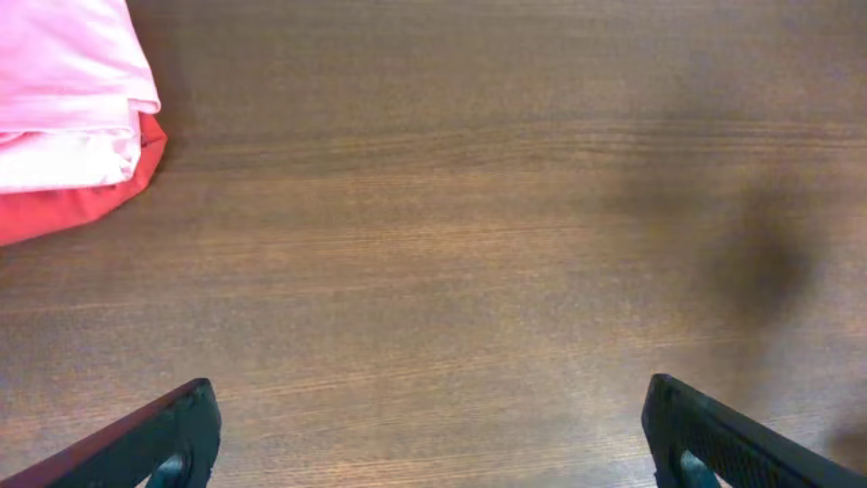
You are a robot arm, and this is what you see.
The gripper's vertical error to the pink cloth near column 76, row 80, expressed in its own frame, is 4.0 cm up.
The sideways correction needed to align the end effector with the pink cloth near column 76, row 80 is 25.8 cm to the left.
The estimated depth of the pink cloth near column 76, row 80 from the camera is 31.3 cm.
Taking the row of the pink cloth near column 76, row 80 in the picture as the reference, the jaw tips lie below it.
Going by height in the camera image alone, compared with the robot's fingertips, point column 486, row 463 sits lower.
